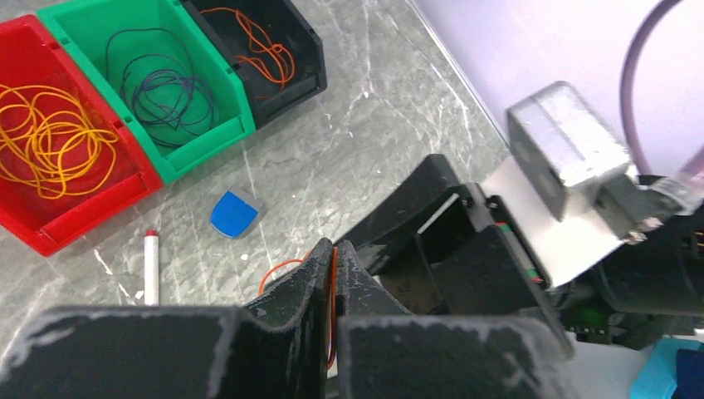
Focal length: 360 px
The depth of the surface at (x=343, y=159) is 50.7 cm.
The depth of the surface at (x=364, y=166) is 51.8 cm.
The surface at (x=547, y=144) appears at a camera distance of 12.6 cm.
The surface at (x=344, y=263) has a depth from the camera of 11.0 cm.
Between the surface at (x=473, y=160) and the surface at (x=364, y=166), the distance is 21.2 cm.
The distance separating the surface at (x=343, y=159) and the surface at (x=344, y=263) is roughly 40.4 cm.
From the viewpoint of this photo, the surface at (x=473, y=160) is 61.1 cm away.
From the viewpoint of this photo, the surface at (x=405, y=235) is 19.4 cm away.
